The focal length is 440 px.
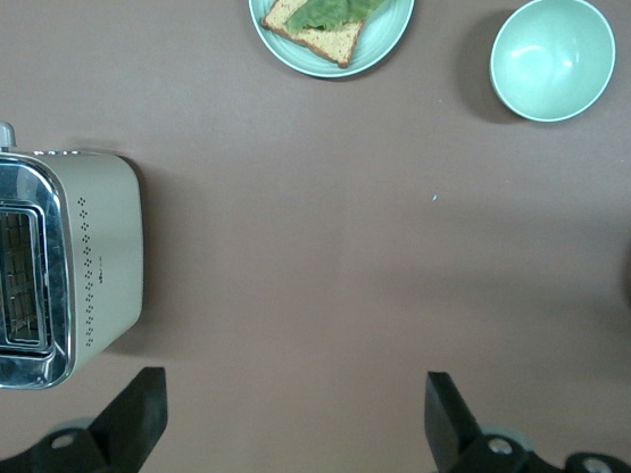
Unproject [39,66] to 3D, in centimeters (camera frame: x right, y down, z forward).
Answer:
(-36.6, -22.5, 58.2)

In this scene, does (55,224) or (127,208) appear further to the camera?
(127,208)

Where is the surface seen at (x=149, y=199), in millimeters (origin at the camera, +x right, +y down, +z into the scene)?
(-227, -51, 605)

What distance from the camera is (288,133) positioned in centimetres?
57.2

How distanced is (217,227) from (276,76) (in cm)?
21.5

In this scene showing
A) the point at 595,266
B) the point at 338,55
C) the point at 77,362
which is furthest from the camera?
the point at 595,266

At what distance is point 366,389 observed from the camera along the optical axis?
0.633 meters

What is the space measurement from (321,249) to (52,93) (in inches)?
16.35

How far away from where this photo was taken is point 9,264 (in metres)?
0.460

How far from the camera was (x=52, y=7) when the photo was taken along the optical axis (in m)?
0.566

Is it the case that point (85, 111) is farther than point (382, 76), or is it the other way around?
point (85, 111)

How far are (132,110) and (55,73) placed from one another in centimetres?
11.4

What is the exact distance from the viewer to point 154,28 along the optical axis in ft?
1.838

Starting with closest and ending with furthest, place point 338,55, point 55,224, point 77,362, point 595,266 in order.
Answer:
point 55,224
point 77,362
point 338,55
point 595,266

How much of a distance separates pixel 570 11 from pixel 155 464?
83.5 cm

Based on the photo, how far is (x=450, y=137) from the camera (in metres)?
0.555

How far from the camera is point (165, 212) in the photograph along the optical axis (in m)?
0.607

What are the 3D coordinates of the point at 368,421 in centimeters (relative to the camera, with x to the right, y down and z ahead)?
(7.8, 26.9, 64.3)

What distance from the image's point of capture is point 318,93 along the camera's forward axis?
55.9cm

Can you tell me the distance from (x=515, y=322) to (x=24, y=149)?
0.714 metres

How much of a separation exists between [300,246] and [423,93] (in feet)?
0.830

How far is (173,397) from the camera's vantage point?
0.663 m

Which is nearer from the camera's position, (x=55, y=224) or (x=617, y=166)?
(x=55, y=224)
